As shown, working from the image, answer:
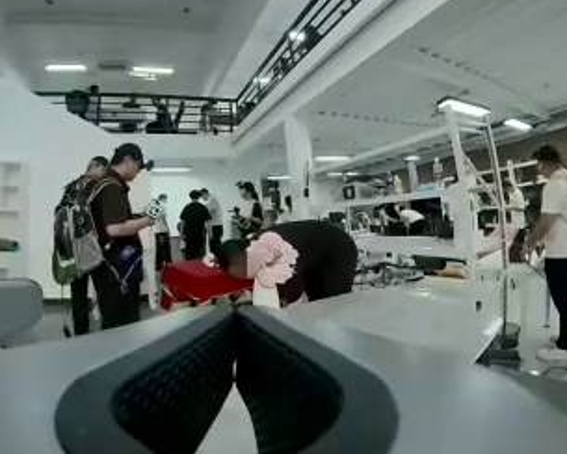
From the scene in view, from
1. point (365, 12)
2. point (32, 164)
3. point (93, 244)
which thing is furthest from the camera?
point (32, 164)

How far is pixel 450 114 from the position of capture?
1.67 m

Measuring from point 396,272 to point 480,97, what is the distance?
3.04m

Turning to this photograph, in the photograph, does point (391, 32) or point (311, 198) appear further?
point (311, 198)

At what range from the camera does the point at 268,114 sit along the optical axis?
3866 millimetres

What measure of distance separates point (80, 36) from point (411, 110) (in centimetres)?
758.3

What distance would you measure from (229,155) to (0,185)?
3.98 metres

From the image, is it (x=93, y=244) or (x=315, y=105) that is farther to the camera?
(x=315, y=105)

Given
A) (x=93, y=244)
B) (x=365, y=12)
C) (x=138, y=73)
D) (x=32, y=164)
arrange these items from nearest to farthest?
(x=93, y=244)
(x=365, y=12)
(x=32, y=164)
(x=138, y=73)

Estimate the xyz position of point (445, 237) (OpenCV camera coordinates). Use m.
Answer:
(1.405, 0.126, 2.370)

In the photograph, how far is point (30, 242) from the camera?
2.73m

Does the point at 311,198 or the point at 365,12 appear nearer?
the point at 365,12

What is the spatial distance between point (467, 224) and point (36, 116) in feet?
15.44

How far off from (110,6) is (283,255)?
693.7cm

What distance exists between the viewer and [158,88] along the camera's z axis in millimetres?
7640

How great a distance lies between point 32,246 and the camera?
9.011 feet

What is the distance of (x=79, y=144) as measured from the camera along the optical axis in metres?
3.04

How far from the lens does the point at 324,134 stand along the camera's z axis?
4972mm

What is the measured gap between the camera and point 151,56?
246.70 inches

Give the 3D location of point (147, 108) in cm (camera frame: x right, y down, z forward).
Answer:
(-274.3, -234.4, 491.1)

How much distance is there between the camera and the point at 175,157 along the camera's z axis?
191.26 inches

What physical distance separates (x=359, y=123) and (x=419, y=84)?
4.833 feet

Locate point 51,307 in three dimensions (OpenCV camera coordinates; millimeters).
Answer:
(-2846, 1167, 2860)
